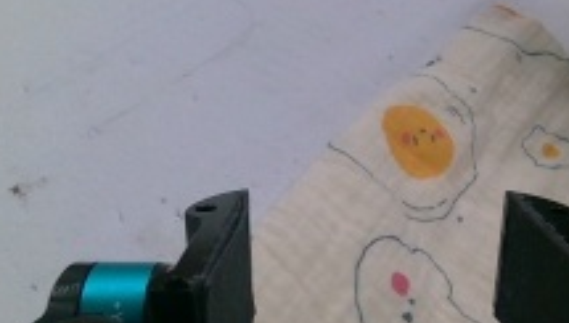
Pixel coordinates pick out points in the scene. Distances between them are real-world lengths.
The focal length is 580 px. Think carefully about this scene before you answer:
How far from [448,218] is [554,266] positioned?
0.489 ft

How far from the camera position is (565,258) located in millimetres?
79

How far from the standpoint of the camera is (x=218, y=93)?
0.898ft

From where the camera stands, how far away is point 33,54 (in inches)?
10.78

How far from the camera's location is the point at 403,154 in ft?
0.780

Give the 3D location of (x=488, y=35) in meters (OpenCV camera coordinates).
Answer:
(0.108, -0.066, 0.304)

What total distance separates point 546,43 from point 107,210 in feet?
0.800

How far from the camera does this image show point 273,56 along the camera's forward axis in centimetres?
30.1

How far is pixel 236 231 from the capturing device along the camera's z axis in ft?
0.296

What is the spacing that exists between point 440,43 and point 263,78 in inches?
4.56

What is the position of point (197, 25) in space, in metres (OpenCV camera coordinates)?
(-0.045, -0.071, 0.311)

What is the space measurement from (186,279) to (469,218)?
18.3cm

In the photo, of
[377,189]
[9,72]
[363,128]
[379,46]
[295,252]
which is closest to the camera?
[295,252]

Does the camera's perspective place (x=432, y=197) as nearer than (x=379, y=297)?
No

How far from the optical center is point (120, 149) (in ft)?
0.784

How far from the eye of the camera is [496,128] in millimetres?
267

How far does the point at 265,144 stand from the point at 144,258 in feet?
0.254

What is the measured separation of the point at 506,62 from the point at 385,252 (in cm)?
14.4

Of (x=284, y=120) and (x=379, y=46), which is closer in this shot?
(x=284, y=120)

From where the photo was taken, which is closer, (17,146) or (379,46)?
(17,146)

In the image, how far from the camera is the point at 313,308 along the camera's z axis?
0.601 feet

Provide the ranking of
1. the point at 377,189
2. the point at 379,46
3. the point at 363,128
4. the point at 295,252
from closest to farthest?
the point at 295,252
the point at 377,189
the point at 363,128
the point at 379,46

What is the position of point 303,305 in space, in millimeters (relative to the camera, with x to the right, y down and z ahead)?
(6, 47, 183)
